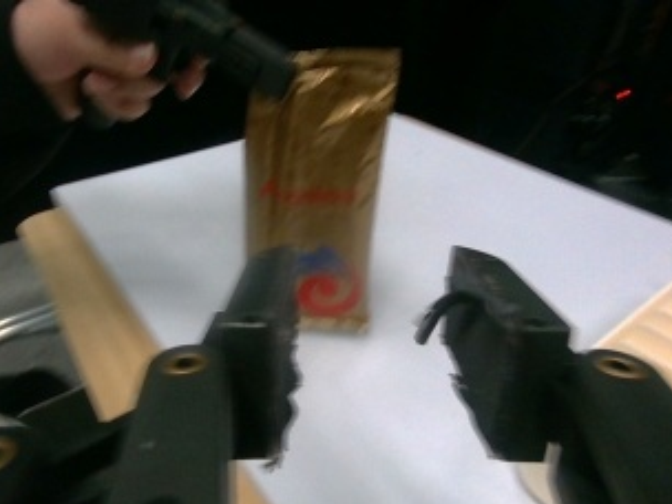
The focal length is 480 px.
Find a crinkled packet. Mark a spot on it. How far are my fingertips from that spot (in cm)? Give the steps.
Where the fingertips would meet: at (362, 292), depth ≈ 11.2 cm
Crinkled packet: at (312, 149), depth ≈ 28.4 cm
Forward = object depth - fingertip depth = 28.4 - 11.2 = 17.2 cm
Right of the fingertips ≈ -1.5 cm
Down from the fingertips ≈ -7.5 cm
Distance = sqrt(forward^2 + right^2 + down^2) = sqrt(17.2^2 + (-1.5)^2 + (-7.5)^2) = 18.8 cm
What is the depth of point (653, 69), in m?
1.741
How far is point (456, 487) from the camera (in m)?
0.273
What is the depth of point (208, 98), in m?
1.319
